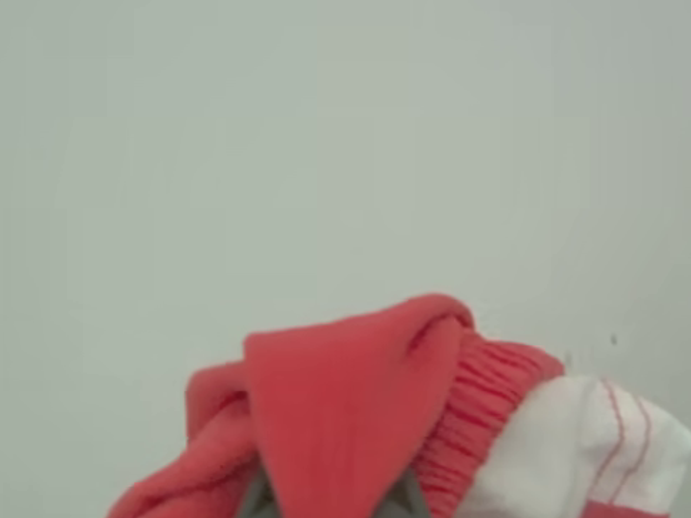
what depth is point (x=227, y=233) at
A rough figure will do. Reply in plain English.
About 506 mm.
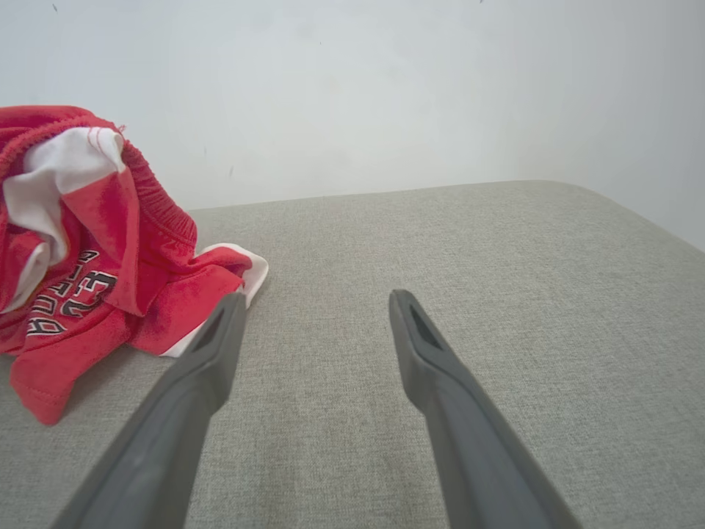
what depth is point (x=208, y=254) at
A rough figure will do. Reply in plain English.
About 225 mm.
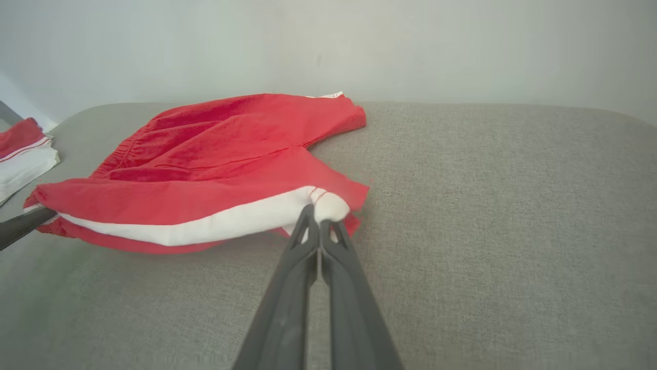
what depth is point (x=595, y=280) at
A rough figure will do. Reply in plain English.
About 184 mm.
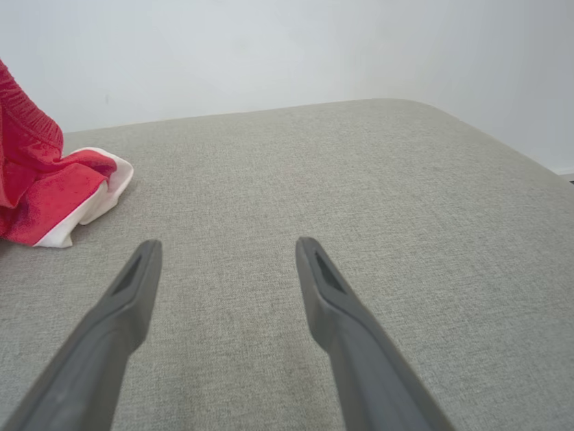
what depth is point (x=319, y=196) at
A rough figure will do. Reply in plain English.
About 271 mm.
